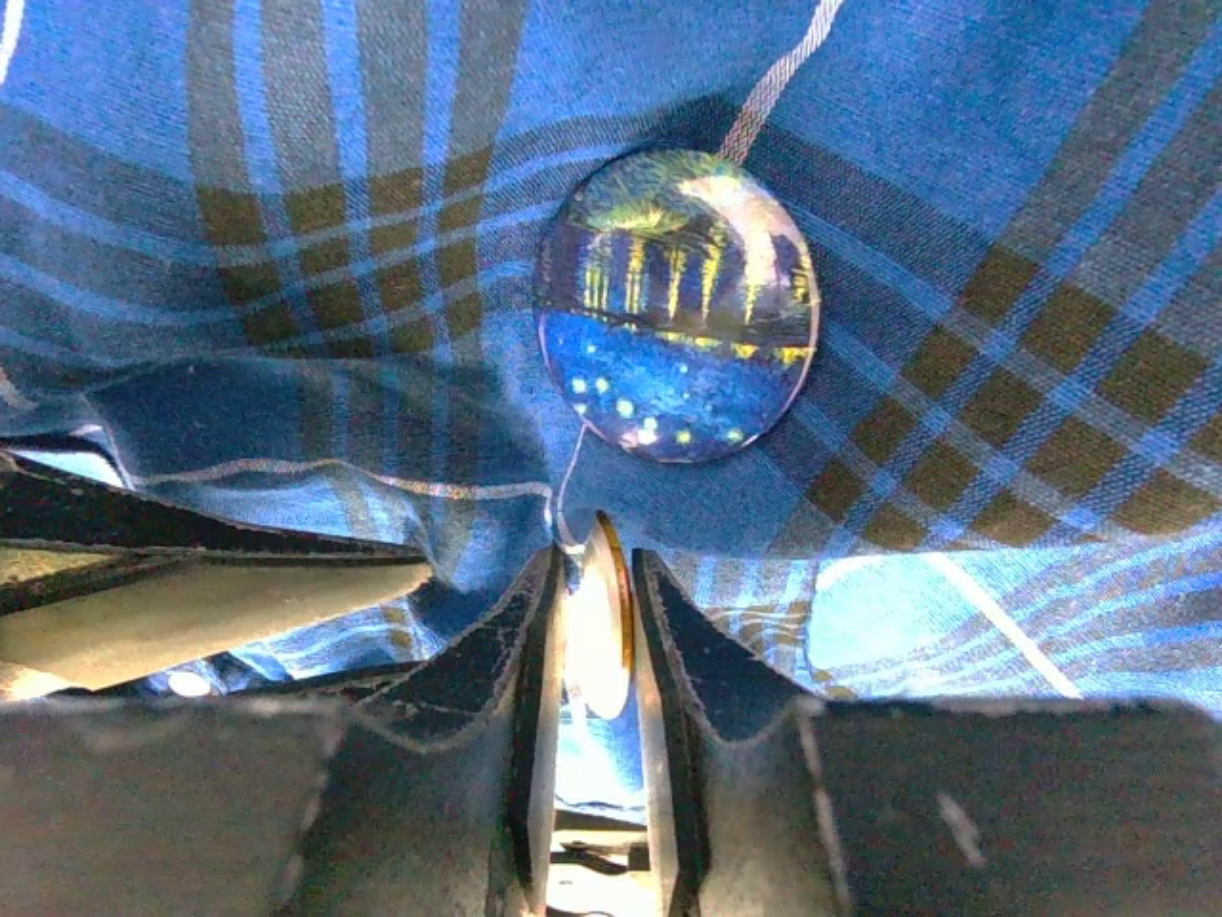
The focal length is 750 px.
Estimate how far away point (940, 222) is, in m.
0.086
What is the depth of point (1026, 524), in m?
0.081
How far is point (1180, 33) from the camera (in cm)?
6.6
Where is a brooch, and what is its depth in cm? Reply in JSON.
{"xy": [678, 302], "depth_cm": 10.0}
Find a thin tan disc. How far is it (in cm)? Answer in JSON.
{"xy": [598, 621], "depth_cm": 14.0}
